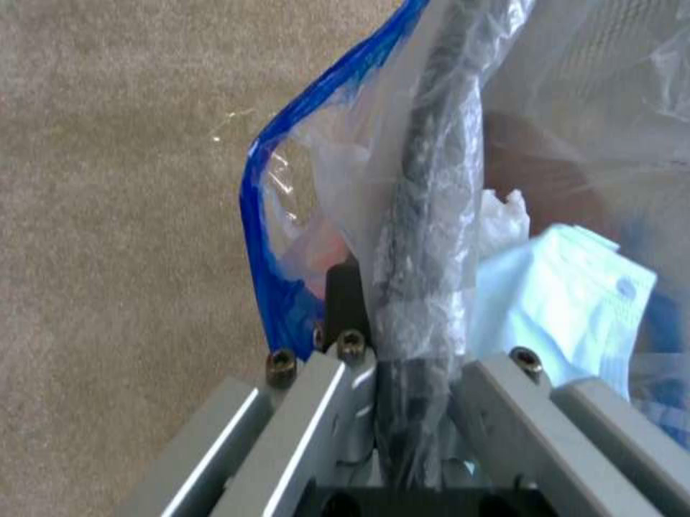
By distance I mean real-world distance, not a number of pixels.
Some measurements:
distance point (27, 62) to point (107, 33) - 8cm
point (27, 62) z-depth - 38cm
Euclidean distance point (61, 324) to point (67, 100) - 18cm
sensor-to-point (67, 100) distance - 38cm
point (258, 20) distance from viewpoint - 45cm
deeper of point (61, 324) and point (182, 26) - point (182, 26)
